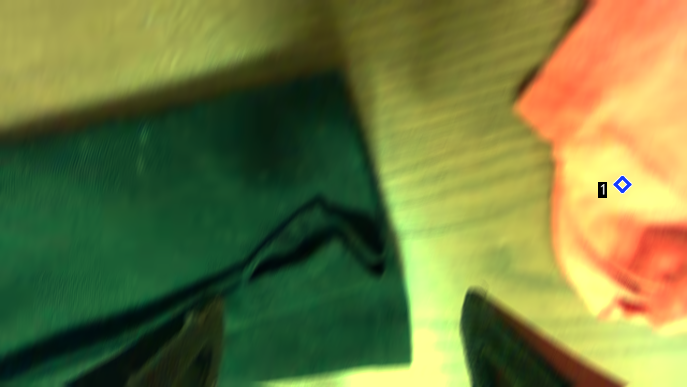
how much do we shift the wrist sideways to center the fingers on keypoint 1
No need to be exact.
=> Right 12 centimetres.
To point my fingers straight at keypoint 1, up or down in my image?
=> Up.
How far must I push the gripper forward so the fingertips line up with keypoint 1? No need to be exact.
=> 6 centimetres.
